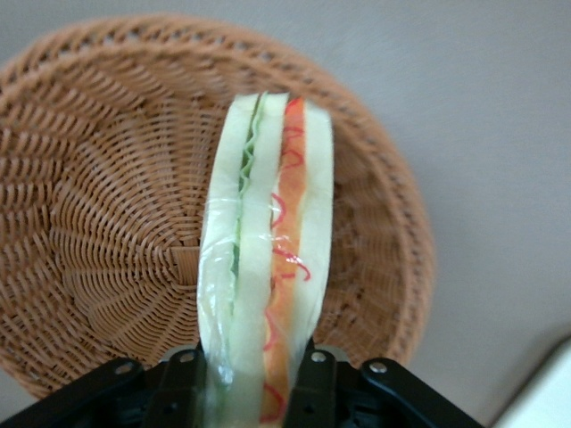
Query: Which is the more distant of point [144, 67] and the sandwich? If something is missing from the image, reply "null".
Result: Point [144, 67] sits farther back.
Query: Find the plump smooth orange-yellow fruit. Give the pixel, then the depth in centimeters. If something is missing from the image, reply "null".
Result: null
